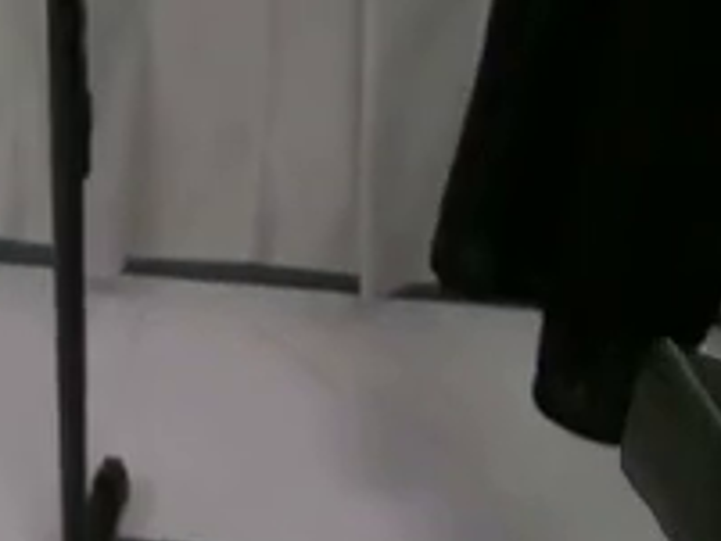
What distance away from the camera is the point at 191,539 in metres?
1.216

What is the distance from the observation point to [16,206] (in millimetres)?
1671

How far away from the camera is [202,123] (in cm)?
163.8

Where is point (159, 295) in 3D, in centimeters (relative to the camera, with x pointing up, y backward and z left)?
(-3.5, -165.1, 28.3)

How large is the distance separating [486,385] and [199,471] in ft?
1.336

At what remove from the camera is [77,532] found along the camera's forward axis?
1053 mm

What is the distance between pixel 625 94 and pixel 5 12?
970mm

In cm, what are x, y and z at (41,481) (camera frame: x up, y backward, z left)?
(-23.4, -125.2, 35.1)

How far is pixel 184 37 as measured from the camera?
1587mm

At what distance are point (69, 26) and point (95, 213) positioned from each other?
31.88 inches

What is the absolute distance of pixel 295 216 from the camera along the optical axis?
169.0 cm

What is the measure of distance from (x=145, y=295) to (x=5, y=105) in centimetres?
32.8

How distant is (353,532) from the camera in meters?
1.257

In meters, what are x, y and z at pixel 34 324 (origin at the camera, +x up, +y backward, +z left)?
(-0.070, -1.542, 0.438)

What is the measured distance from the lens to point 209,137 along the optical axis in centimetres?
164.5

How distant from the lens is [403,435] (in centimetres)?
142.4

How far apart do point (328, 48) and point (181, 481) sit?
2.019 ft
